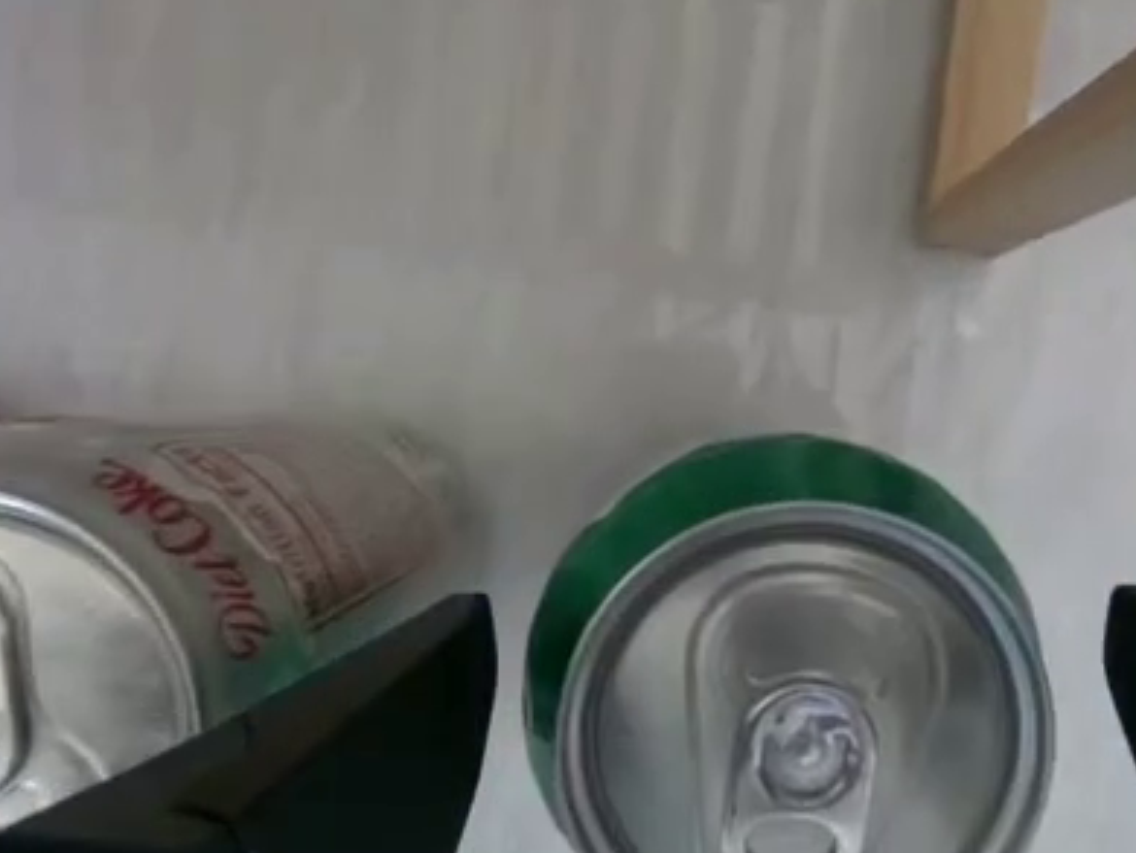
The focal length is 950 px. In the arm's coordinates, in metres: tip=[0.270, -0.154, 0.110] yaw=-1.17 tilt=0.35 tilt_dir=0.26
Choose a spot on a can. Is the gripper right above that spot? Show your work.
Can: pixel (787, 691)
Going straight down, the gripper lands at: (792, 644)
Gap right in the image ≈ -0.003 m
Gap up in the image ≈ -0.002 m
Image right, in the arm's axes = (cos(yaw), sin(yaw)) = (cos(-1.17), sin(-1.17)) = (0.390, -0.921)
Image up, in the arm's axes = (-sin(yaw), cos(yaw)) = (0.921, 0.390)
Move = gap right * image right + gap up * image up = -0.003 * (0.390, -0.921) + (-0.002) * (0.921, 0.390) = (-0.003, 0.002) m
Goal = tip + move = (0.270, -0.154) + (-0.003, 0.002) = (0.267, -0.152) m
Distance to move = sqrt((-0.003)^2 + 0.002^2) = 0.004 m
Lined up (within 0.02 m)? 0.004 < 0.02, so yes
